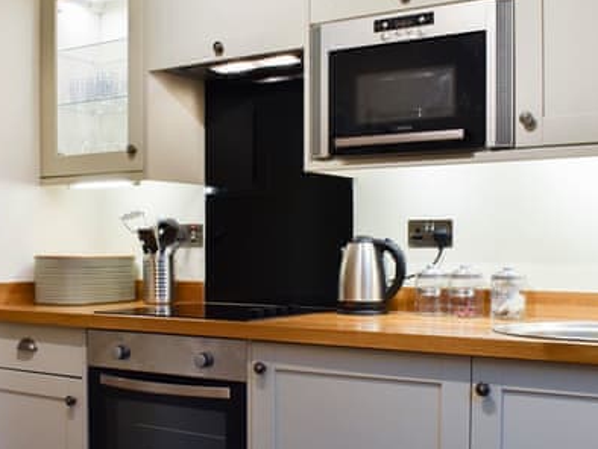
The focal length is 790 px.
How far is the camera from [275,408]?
2.08 meters

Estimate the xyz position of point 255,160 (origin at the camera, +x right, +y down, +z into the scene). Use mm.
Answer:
(-153, -226, 2774)

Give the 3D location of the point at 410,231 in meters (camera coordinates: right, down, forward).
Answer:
(0.36, 0.02, 2.58)

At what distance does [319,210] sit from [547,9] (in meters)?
0.94

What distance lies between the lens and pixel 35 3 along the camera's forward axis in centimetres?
295

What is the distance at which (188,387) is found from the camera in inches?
87.1

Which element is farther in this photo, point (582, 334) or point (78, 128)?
point (78, 128)

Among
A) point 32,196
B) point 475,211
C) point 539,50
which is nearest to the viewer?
point 539,50

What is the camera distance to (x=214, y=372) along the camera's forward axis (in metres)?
2.17

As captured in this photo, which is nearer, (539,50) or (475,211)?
(539,50)

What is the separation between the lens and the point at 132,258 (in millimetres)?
3038

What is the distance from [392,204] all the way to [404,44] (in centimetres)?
57

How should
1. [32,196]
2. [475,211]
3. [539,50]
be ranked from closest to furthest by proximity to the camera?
1. [539,50]
2. [475,211]
3. [32,196]

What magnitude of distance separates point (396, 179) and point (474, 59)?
0.57 meters

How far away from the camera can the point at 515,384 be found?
5.81ft

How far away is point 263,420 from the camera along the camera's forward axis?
2.09 m

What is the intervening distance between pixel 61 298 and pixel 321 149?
111 centimetres

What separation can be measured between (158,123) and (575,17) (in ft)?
4.54

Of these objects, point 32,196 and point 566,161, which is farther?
point 32,196

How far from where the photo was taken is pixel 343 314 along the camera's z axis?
2.39 m

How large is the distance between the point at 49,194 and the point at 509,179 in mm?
1693

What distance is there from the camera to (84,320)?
243cm

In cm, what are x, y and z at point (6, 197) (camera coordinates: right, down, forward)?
(-106, -10, 282)
